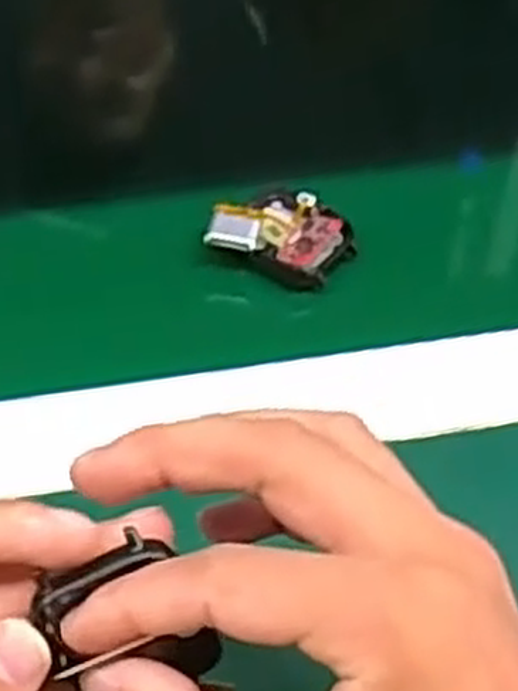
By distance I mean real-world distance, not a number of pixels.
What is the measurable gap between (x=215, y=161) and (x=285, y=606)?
0.969 meters

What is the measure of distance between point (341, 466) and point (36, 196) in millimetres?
922

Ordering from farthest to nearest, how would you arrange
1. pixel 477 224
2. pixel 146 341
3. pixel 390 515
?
1. pixel 477 224
2. pixel 146 341
3. pixel 390 515

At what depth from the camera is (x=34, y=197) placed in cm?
111.5

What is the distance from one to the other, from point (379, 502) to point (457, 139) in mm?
849

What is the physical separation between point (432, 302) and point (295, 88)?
24.2 cm

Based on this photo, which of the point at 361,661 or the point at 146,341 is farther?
the point at 146,341

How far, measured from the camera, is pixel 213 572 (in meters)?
0.224

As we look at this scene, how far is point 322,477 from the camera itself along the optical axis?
0.783 feet

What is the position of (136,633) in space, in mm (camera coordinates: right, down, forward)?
(-27, 63, 234)

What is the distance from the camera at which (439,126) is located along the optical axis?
1050 millimetres

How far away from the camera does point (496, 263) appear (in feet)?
3.255

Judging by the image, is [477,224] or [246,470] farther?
[477,224]

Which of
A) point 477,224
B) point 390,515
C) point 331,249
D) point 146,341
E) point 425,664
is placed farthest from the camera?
point 477,224

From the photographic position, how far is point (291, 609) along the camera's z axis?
0.217 metres

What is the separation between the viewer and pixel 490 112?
1.018 m

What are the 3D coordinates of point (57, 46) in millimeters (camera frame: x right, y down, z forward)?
(-180, -261, 1015)

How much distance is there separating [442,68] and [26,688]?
88.0 cm

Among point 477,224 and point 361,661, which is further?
point 477,224

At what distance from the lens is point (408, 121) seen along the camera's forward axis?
1065mm

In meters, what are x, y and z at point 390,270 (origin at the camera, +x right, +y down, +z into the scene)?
(0.129, -0.071, 1.126)

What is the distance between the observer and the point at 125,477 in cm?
25.2

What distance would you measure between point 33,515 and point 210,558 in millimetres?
42
